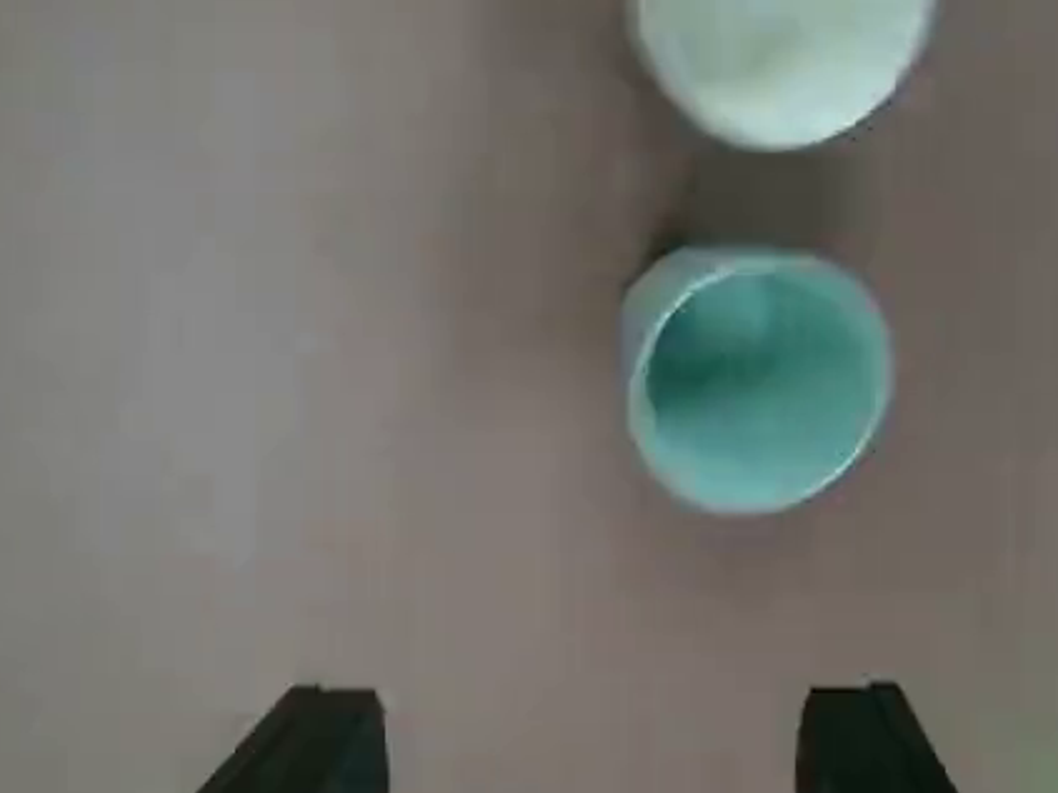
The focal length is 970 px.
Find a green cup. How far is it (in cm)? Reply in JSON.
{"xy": [759, 361], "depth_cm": 35.7}
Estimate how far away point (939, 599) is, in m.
0.421
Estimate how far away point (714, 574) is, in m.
0.393
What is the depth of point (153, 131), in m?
0.301
